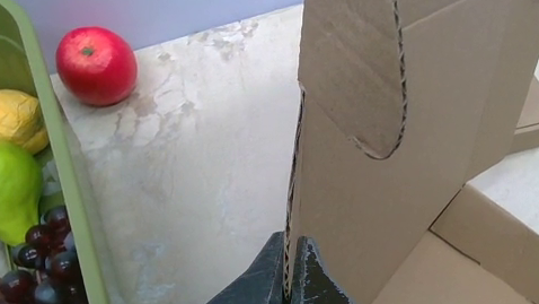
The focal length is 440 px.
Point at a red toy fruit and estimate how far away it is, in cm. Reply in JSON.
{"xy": [97, 67], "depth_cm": 42.5}
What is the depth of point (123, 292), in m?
0.382
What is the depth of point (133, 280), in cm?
38.8
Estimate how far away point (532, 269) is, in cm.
38.5
